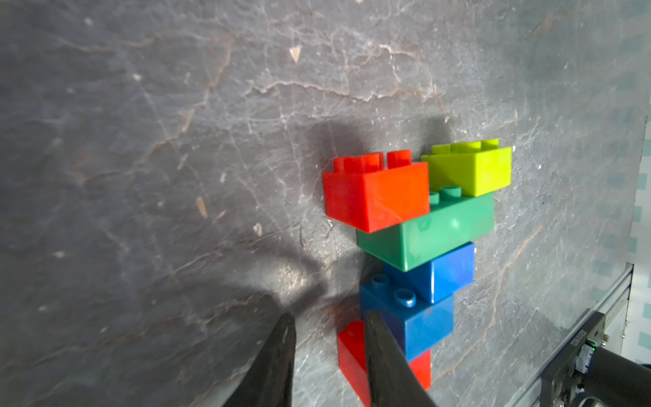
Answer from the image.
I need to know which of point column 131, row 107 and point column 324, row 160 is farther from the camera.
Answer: Point column 324, row 160
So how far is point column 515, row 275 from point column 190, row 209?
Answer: 0.260 metres
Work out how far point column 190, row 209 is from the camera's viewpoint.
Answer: 0.079 metres
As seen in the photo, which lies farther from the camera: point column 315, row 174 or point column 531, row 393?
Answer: Point column 531, row 393
